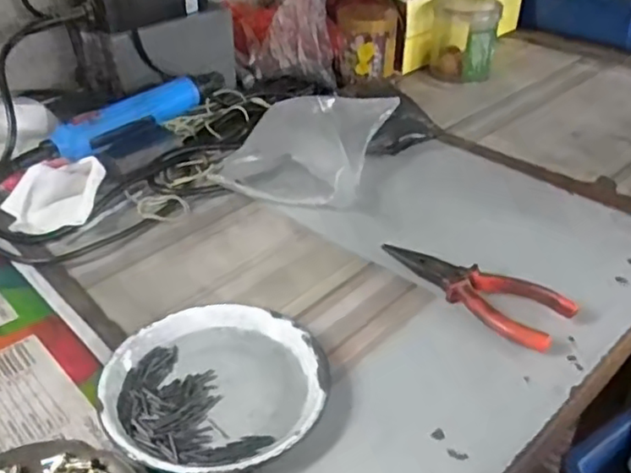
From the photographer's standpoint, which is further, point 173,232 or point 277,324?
point 173,232

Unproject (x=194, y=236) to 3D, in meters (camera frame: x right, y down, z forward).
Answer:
(-0.102, 0.000, 0.533)

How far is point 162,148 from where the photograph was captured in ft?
2.025

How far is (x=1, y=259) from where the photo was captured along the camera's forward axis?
50.1cm

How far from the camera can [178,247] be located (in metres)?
0.522

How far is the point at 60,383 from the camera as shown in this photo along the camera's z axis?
39.6 cm

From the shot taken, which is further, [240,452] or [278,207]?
[278,207]

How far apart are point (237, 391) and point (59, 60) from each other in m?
0.492

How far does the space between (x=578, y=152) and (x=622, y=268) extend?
197mm

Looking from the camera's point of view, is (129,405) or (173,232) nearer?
(129,405)

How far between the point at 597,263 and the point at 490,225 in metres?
0.092

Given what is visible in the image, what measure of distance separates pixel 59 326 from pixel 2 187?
0.206 m

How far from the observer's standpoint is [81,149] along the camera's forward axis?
564 mm

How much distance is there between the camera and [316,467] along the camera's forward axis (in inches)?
13.90

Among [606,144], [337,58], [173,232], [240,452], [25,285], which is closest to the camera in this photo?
[240,452]

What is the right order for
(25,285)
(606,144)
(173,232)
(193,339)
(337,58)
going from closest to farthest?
(193,339) < (25,285) < (173,232) < (606,144) < (337,58)

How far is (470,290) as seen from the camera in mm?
456

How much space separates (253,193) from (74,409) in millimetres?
260

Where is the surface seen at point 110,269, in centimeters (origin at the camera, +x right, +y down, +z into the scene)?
(-16.0, 2.6, 49.5)

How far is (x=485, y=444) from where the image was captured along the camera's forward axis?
36.2 centimetres

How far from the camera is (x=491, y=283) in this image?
1.531ft

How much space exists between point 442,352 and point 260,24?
0.552m

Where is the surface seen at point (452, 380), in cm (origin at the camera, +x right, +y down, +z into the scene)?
(8.8, 9.3, 40.9)
